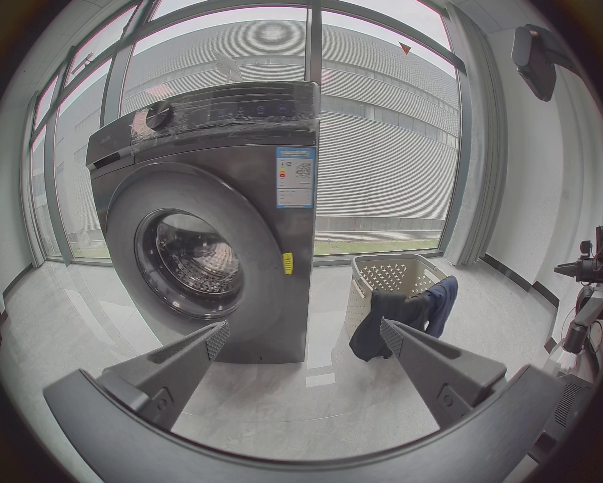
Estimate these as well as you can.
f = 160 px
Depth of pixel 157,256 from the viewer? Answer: Depth: 38.0 cm.
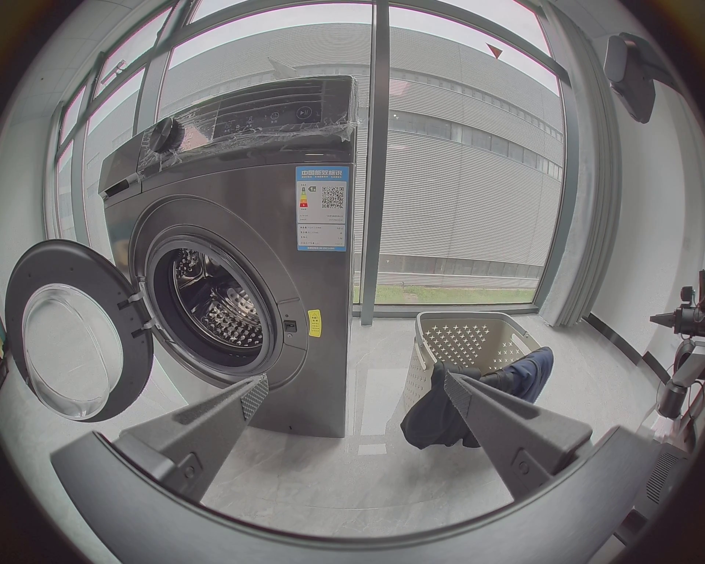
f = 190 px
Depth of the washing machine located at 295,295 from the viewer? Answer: Depth: 28.5 cm.
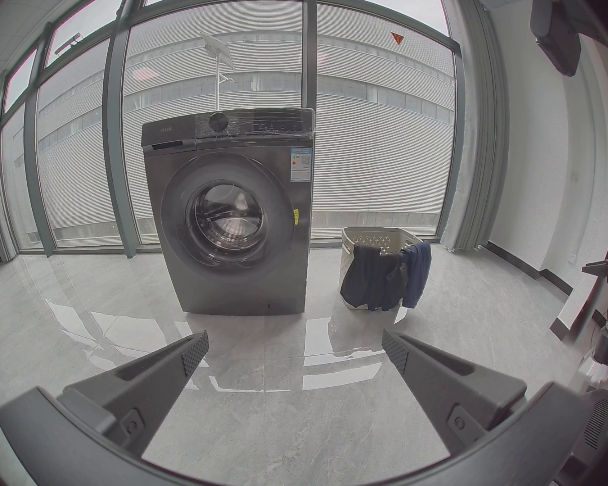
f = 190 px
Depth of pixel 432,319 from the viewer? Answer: Depth: 80.5 cm.
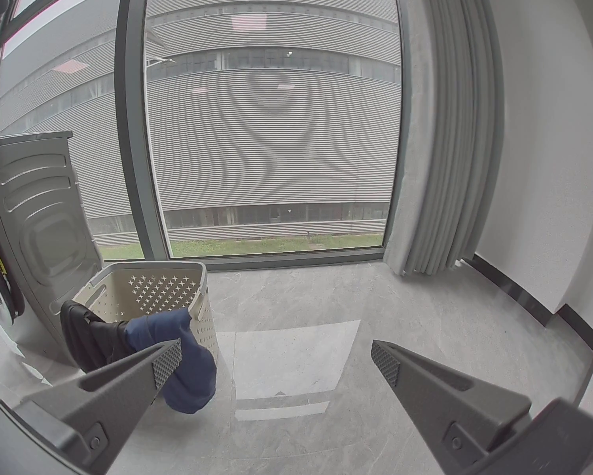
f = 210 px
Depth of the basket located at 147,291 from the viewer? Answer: Depth: 58.0 cm.
